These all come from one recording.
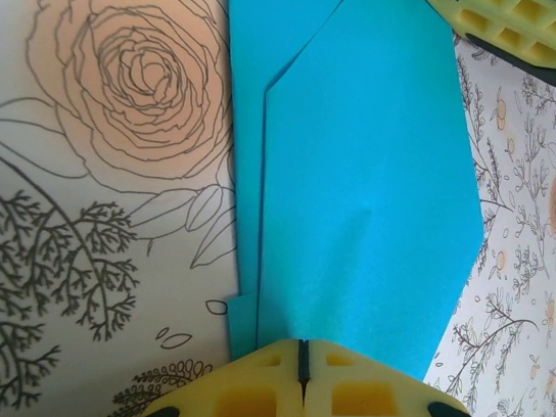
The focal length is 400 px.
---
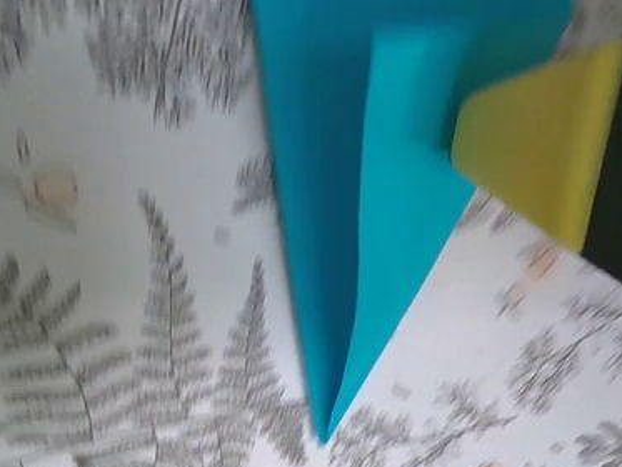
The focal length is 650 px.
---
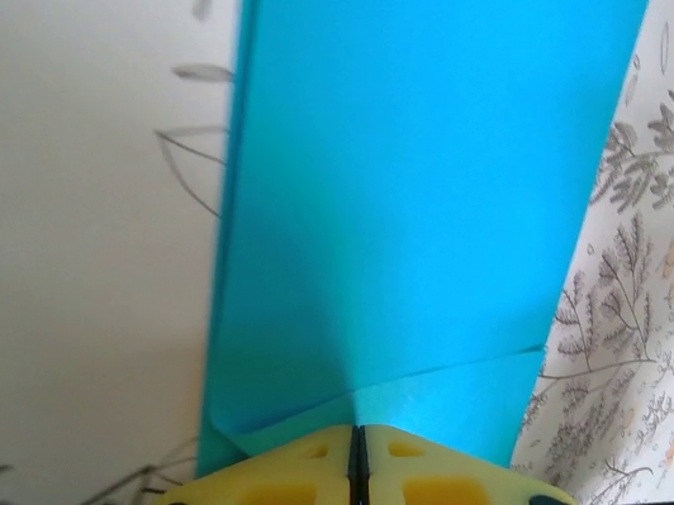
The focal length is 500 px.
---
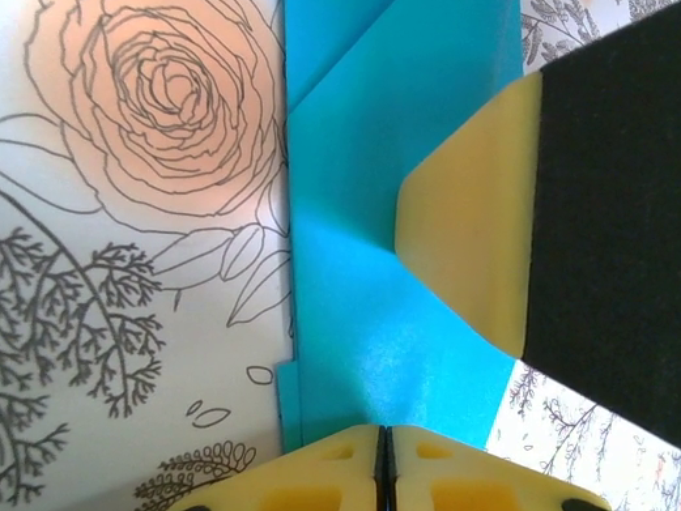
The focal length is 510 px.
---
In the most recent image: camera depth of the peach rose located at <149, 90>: 74 mm
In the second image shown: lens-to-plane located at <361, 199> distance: 147 mm
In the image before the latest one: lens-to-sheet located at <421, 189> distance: 88 mm
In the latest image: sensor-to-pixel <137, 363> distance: 72 mm
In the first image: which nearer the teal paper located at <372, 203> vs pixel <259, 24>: Pixel <259, 24>
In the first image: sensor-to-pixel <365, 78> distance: 107 mm
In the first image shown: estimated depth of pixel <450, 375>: 152 mm
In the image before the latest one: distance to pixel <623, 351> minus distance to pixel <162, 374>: 107 mm
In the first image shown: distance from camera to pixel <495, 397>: 183 mm
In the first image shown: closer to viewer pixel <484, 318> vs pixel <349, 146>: Pixel <349, 146>
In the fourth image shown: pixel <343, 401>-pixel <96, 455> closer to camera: Pixel <96, 455>
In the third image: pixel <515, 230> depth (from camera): 109 mm
